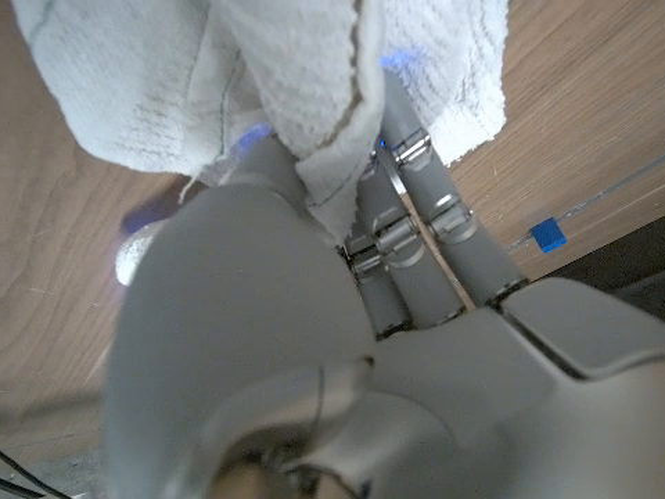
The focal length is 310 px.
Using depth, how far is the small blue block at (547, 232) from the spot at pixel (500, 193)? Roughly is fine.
about 5 in

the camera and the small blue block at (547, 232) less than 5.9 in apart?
no

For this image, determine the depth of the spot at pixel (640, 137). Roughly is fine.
about 10 in

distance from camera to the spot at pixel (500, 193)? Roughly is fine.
about 10 in

